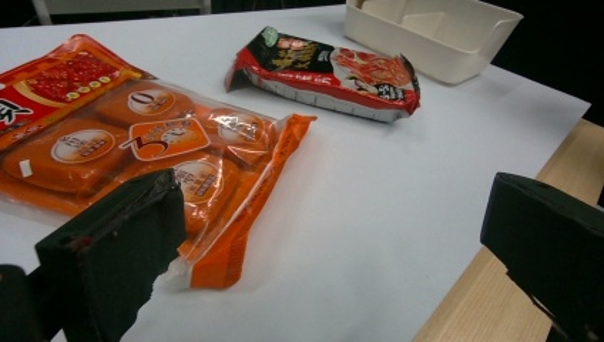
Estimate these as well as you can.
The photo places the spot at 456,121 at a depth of 35.9 centimetres.
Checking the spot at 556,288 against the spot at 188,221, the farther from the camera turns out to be the spot at 188,221.
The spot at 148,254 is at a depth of 7.0 centimetres.
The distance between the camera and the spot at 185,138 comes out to 21.8 centimetres.
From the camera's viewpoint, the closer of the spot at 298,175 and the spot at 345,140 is the spot at 298,175.
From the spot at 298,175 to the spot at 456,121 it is 22.4 centimetres.
